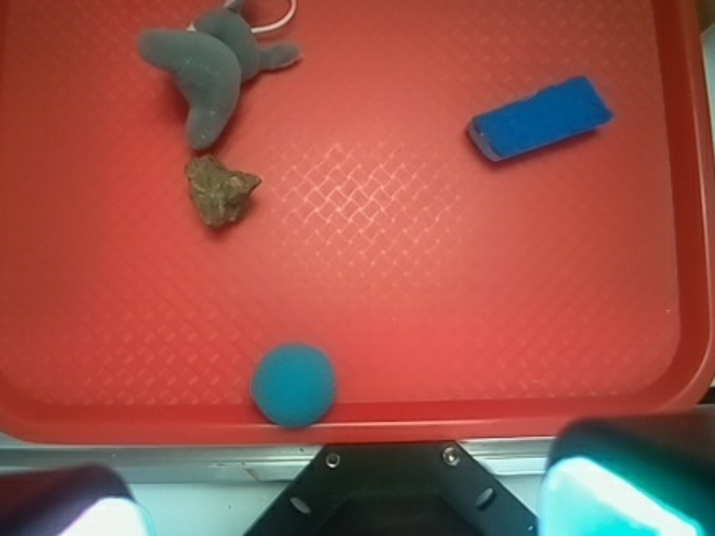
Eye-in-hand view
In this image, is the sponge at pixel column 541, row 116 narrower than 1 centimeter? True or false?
False

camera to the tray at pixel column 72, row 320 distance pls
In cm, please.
The tray at pixel column 72, row 320 sits about 28.5 centimeters away.

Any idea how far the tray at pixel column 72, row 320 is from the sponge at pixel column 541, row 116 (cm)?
~27.4 centimeters

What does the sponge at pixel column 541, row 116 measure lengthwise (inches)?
My estimate is 2.9 inches.

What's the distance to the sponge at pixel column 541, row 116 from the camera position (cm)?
Somewhere near 28.1 centimeters.

